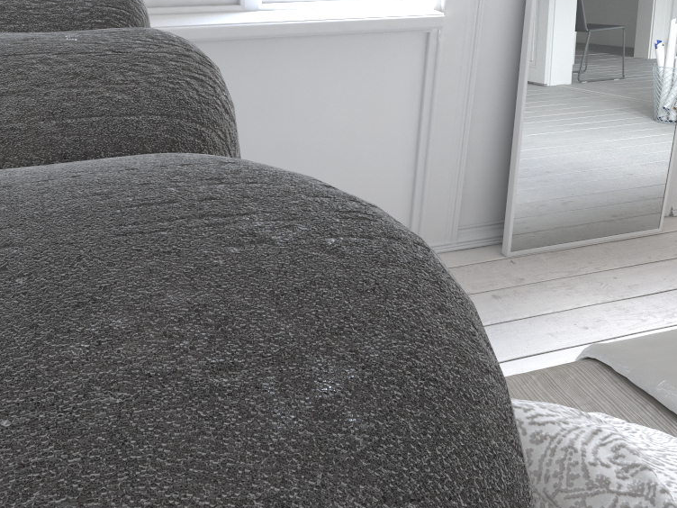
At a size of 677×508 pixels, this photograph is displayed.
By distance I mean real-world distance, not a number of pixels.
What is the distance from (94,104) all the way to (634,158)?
282cm

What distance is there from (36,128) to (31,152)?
0.01 metres

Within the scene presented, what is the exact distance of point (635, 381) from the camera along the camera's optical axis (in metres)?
1.21

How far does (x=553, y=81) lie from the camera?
2.57m

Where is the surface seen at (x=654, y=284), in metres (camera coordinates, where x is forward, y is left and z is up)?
(2.63, -1.01, -0.09)

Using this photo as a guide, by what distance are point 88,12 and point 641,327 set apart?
7.43 ft

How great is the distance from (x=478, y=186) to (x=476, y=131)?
206 millimetres

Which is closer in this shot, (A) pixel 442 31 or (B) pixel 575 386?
(B) pixel 575 386

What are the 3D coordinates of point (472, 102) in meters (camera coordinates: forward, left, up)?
(2.56, -0.43, 0.49)

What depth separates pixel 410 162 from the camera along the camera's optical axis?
2.60 m

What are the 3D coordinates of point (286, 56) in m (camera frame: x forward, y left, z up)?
(2.27, 0.15, 0.57)

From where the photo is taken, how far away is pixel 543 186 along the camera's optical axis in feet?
8.89

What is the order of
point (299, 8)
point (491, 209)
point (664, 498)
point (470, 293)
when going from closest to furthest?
point (664, 498)
point (299, 8)
point (470, 293)
point (491, 209)

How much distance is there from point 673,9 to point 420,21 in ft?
3.11

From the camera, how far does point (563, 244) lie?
284 cm

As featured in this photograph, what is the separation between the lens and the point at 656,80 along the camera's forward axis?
8.96ft

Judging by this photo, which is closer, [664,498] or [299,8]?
[664,498]

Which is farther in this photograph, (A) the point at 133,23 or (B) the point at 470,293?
(B) the point at 470,293

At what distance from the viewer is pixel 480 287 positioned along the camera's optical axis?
256cm

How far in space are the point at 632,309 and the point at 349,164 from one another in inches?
38.0

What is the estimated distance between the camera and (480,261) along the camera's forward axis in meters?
2.72

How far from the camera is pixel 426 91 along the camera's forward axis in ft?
8.15

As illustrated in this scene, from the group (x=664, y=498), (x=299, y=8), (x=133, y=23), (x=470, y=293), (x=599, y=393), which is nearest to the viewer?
(x=133, y=23)
